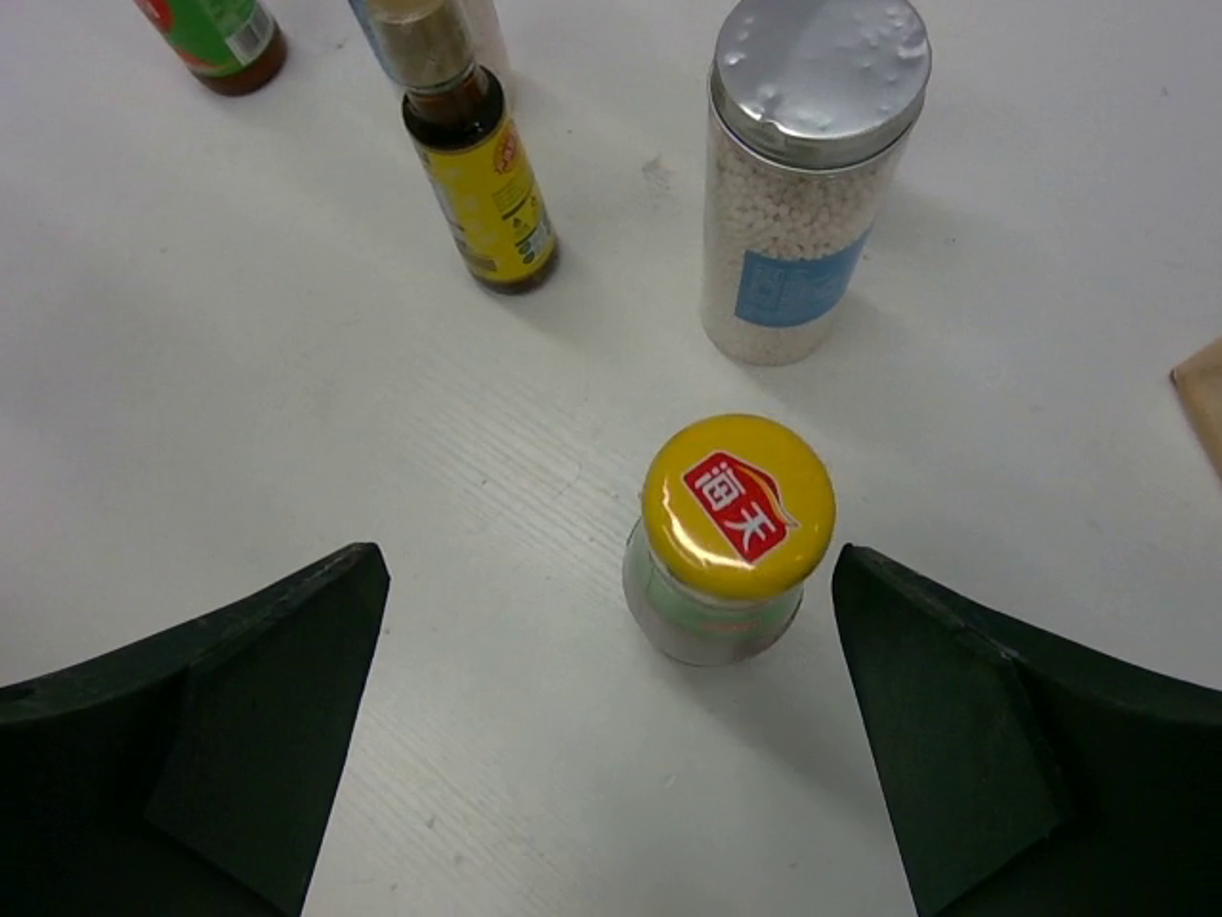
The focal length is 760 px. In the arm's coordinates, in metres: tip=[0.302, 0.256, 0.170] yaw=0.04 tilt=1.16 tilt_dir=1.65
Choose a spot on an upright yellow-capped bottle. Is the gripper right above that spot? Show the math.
Upright yellow-capped bottle: pixel (734, 512)
Going straight down, the gripper lands at: (644, 627)
Offset right in the image ≈ 0.024 m
Offset up in the image ≈ 0.003 m
Image right, in the arm's axes = (cos(yaw), sin(yaw)) = (cos(0.04), sin(0.04)) = (0.999, 0.040)
Image up, in the arm's axes = (-sin(yaw), cos(yaw)) = (-0.040, 0.999)
Move = offset right · image right + offset up · image up = 0.024 · (0.999, 0.040) + 0.003 · (-0.040, 0.999) = (0.024, 0.004) m
New position = tip + move = (0.302, 0.256) + (0.024, 0.004) = (0.326, 0.260) m
Distance to move = √(0.024² + 0.004²) = 0.024 m
Lined up (within 0.02 m)? 0.024 ≥ 0.02, so no
